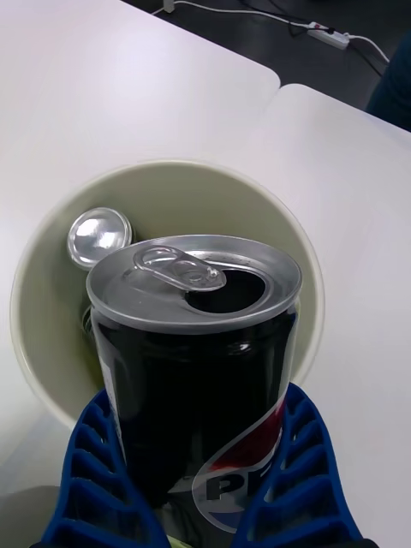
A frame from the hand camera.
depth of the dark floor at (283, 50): 1929mm
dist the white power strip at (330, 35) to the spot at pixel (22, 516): 2487mm
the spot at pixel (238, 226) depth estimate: 288mm
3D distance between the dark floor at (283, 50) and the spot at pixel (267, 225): 2128mm
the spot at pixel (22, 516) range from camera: 362mm
